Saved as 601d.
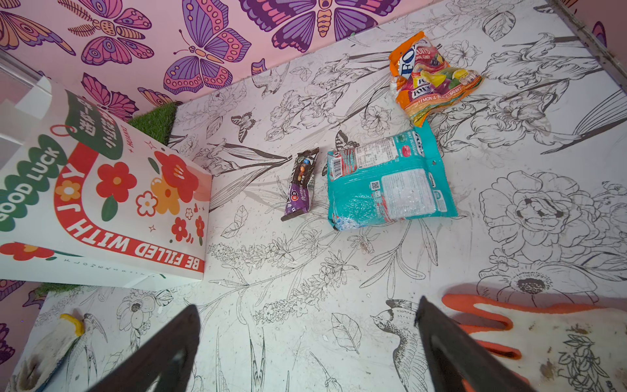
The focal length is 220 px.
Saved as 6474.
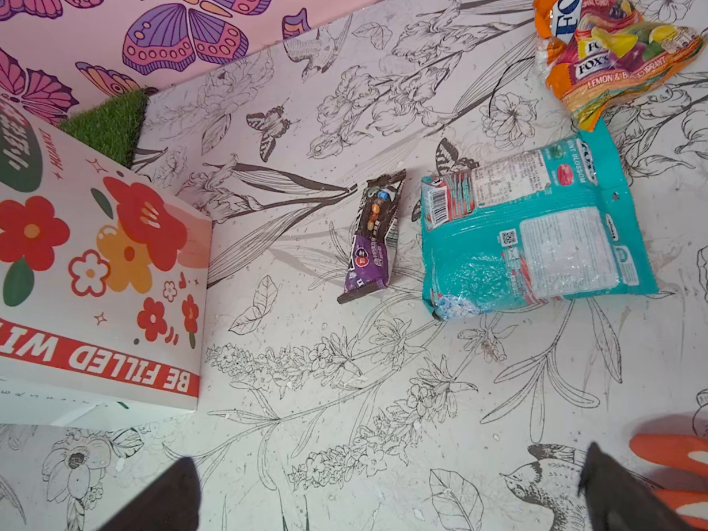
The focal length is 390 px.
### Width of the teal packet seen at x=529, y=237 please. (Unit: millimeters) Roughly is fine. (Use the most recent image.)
Best guess: 116 millimeters.

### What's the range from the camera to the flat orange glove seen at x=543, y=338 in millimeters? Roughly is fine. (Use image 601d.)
204 millimeters.

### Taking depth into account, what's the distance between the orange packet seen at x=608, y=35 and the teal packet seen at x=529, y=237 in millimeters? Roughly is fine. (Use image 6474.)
I get 176 millimeters.

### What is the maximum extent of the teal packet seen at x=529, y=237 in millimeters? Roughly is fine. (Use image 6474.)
About 164 millimeters, I think.

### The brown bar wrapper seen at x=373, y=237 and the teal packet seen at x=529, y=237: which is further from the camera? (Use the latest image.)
It's the brown bar wrapper.

